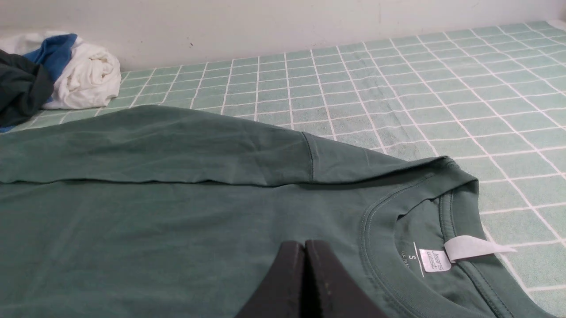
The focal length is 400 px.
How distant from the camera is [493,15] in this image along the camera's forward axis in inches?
28.79

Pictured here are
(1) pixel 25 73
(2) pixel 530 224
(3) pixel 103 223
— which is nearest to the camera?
(2) pixel 530 224

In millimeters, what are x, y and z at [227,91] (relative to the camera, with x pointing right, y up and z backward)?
(-99, 116, -619)

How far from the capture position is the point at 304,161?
406 millimetres

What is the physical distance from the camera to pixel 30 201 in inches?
16.38

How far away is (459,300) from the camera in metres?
0.266

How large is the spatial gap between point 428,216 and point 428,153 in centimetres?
10.4

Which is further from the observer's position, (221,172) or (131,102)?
(131,102)

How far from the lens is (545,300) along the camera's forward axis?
10.42 inches

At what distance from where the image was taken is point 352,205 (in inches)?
14.25

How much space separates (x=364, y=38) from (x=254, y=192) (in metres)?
0.470

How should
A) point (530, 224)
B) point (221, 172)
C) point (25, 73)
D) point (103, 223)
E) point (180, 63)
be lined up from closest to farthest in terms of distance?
point (530, 224) < point (103, 223) < point (221, 172) < point (25, 73) < point (180, 63)

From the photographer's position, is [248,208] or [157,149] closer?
[248,208]

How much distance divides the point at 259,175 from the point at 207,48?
415mm

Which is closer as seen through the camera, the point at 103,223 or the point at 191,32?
the point at 103,223

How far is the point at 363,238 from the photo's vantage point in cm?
32.5

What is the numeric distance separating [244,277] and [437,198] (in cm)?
18.2

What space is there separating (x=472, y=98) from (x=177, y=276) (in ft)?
1.375

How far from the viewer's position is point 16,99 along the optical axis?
586 millimetres

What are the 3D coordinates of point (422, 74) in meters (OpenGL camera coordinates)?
(0.195, 0.136, -0.598)

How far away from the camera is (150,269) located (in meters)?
0.321

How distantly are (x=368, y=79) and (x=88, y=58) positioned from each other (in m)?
0.464

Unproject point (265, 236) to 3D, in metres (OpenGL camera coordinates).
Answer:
(-0.022, -0.059, -0.340)
